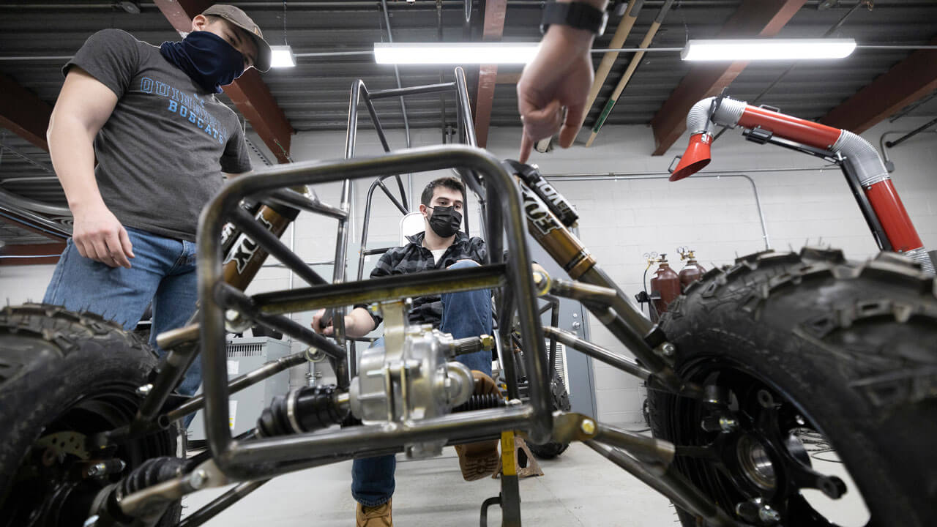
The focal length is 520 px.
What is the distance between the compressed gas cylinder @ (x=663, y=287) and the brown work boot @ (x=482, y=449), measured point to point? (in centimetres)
approx. 274.1 centimetres
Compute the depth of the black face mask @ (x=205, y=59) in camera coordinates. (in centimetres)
approx. 150.4 centimetres
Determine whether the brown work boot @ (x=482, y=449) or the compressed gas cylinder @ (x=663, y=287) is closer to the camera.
the brown work boot
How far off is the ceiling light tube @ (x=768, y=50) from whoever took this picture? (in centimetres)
approx. 309.4 centimetres
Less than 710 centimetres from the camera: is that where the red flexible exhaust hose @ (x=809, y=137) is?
yes
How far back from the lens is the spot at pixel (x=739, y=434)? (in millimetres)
approx. 1064 millimetres
